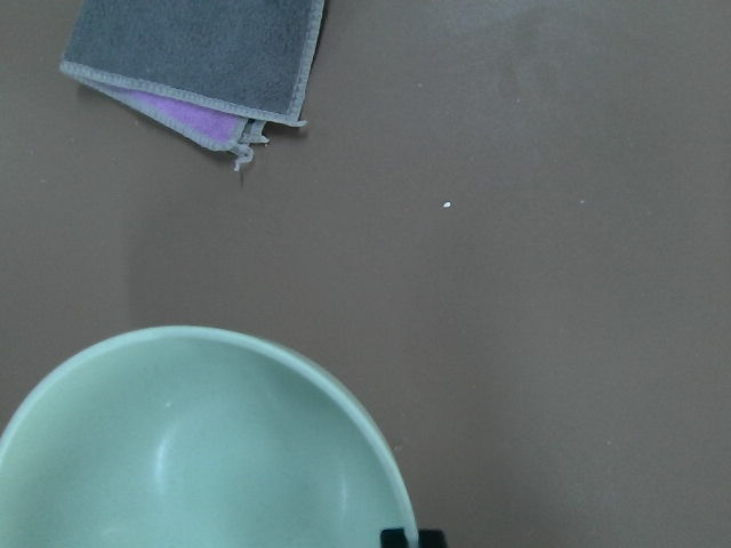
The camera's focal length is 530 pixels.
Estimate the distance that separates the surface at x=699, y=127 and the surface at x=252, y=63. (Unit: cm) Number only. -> 21.3
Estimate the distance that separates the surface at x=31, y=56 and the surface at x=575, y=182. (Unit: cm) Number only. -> 30.3
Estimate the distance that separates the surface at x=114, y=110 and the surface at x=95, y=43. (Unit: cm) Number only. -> 3.4
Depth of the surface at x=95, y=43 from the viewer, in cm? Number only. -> 27.9
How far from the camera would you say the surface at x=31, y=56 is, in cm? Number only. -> 29.8
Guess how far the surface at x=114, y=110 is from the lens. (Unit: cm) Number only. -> 29.0
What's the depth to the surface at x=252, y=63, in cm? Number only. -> 26.7
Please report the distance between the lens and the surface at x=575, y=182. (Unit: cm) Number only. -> 24.7
